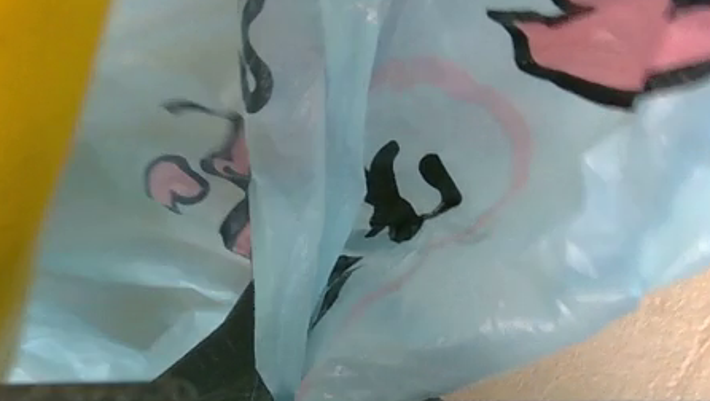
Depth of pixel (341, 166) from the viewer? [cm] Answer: 16.3cm
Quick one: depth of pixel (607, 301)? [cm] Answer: 16.7cm
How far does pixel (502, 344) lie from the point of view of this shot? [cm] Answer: 16.8cm
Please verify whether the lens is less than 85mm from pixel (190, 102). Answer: nope
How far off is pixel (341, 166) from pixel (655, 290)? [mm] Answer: 78mm
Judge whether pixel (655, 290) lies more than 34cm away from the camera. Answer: nope
